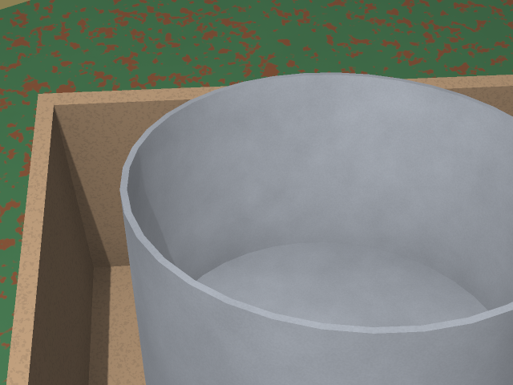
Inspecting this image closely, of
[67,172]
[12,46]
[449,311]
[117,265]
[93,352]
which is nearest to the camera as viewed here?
[449,311]

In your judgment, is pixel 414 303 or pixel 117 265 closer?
pixel 414 303

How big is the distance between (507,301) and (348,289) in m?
0.087

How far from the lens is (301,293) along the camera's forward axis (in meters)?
0.453

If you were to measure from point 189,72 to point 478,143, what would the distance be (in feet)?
1.132

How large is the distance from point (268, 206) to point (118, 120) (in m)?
0.100

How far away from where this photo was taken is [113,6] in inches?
29.69

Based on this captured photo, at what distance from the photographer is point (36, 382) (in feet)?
1.183

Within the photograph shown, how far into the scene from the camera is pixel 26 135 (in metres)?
0.654

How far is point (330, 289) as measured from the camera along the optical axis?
456 millimetres

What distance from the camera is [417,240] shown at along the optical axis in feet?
1.543

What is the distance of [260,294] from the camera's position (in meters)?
0.452

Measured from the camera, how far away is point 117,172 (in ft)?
1.620

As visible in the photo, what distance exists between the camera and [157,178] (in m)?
0.396

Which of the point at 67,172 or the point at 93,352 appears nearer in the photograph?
the point at 67,172

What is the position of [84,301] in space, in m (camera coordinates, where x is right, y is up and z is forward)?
(-0.112, -0.071, 0.522)

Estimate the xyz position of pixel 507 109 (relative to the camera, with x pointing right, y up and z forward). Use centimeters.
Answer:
(14.9, 4.9, 47.8)

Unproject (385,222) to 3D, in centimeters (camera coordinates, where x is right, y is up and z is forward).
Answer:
(7.7, -1.8, 47.5)

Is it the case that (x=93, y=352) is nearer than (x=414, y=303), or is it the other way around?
(x=414, y=303)

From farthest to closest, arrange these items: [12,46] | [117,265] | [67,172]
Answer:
[12,46] → [117,265] → [67,172]

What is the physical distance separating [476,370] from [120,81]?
0.476 meters

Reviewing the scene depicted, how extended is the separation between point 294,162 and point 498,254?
122 mm

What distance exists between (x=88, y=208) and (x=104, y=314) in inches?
3.15
